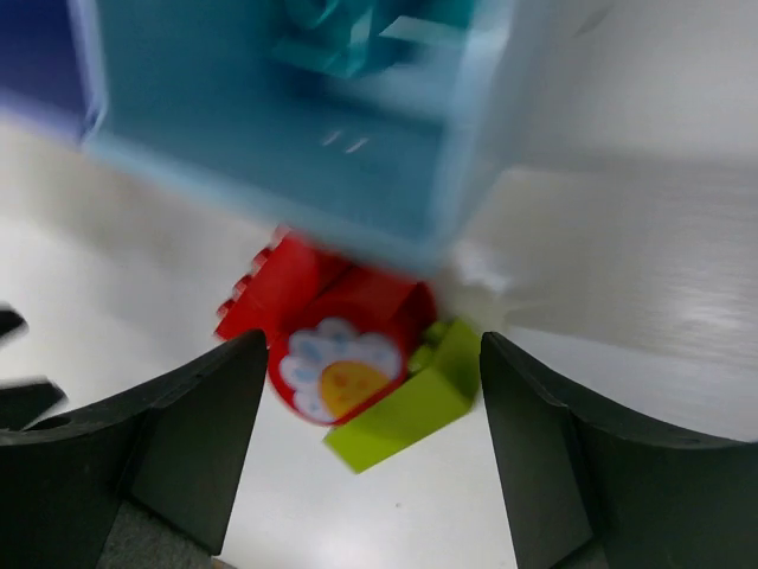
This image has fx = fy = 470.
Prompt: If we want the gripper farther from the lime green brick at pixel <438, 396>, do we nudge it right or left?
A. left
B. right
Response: A

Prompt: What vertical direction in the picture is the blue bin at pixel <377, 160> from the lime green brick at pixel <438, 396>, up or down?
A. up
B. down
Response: A

